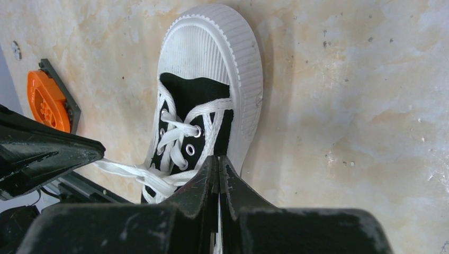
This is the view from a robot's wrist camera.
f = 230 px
The camera is separated from the sole by 143 mm.
Ignoring sideways offset, the shoe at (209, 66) is ahead of the fingertips along the approach axis by 47 mm.
Laterally, the shoe lies away from the gripper tips by 5 mm left.
